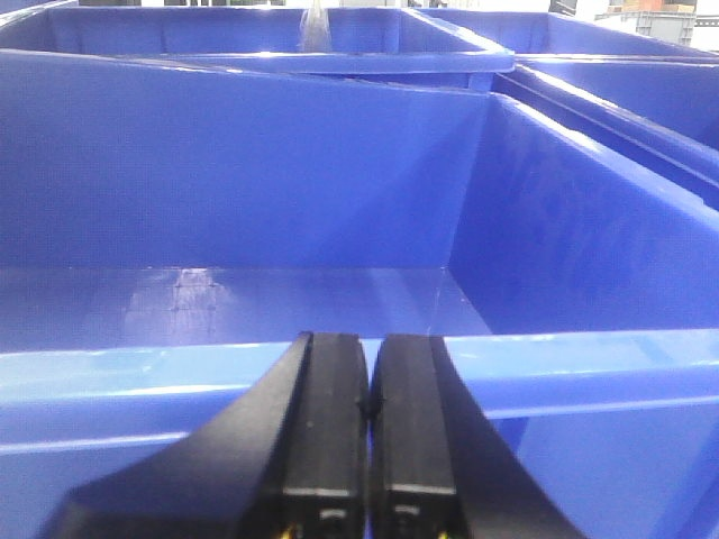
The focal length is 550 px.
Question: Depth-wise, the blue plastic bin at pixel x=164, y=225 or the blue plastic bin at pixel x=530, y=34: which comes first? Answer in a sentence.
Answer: Of the blue plastic bin at pixel x=164, y=225 and the blue plastic bin at pixel x=530, y=34, the camera is closer to the blue plastic bin at pixel x=164, y=225.

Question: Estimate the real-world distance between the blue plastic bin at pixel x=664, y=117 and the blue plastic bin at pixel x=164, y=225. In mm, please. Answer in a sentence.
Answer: Going straight from the blue plastic bin at pixel x=664, y=117 to the blue plastic bin at pixel x=164, y=225 covers 551 mm.

